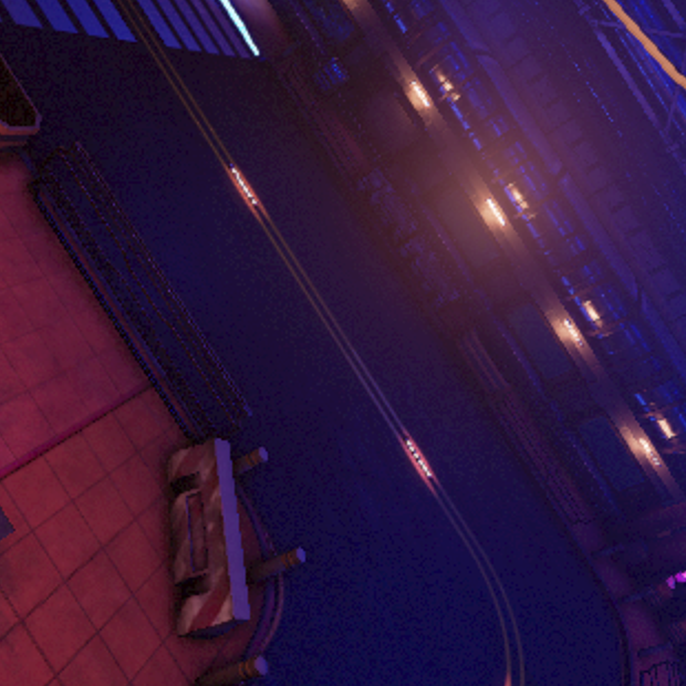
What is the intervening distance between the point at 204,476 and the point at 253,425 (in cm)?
294

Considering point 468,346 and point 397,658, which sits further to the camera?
point 468,346

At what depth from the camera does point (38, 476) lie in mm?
8645

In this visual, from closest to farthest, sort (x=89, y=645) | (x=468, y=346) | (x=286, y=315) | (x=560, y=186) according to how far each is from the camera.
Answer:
(x=89, y=645) < (x=286, y=315) < (x=560, y=186) < (x=468, y=346)

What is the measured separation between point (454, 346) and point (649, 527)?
34.5 feet

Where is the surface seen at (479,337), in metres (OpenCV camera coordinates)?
(4.49, -0.26, 23.96)

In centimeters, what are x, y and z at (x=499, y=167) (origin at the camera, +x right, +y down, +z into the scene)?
(553, -636, 2522)

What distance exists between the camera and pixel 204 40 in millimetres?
19600

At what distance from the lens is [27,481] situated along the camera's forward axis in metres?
8.49

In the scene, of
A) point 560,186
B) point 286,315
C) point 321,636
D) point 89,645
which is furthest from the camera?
point 560,186

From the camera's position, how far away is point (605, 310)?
25.5 m

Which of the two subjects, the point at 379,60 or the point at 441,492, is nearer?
the point at 441,492

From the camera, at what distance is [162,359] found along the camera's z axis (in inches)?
465

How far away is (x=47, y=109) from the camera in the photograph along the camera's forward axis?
40.5ft

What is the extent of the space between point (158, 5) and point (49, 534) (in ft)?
49.4

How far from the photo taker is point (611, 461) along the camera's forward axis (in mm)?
27706

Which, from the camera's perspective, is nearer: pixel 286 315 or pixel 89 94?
pixel 89 94

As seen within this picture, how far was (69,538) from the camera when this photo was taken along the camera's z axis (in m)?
8.62

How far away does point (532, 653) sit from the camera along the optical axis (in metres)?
18.0

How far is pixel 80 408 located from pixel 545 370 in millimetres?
21051

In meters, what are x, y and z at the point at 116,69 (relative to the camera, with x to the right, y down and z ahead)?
(-5.00, -6.02, 14.93)

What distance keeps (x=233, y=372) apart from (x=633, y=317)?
1757 cm

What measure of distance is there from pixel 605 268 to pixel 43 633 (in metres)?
22.5
